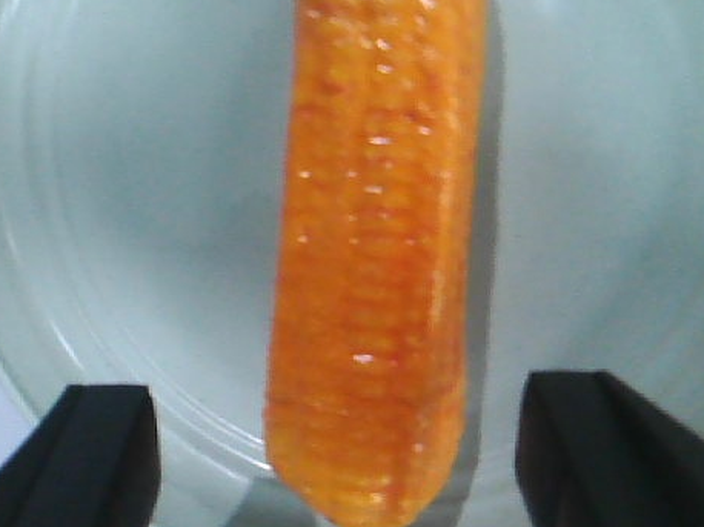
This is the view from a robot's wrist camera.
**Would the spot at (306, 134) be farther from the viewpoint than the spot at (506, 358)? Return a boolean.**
false

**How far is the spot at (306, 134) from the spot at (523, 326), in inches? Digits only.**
2.6

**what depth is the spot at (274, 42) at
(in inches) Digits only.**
6.8

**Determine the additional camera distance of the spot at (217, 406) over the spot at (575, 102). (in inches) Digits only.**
1.0

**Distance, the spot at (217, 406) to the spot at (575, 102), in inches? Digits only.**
4.3

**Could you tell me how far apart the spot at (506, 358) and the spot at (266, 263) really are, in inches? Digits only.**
2.3

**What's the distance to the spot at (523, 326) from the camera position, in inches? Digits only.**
6.6

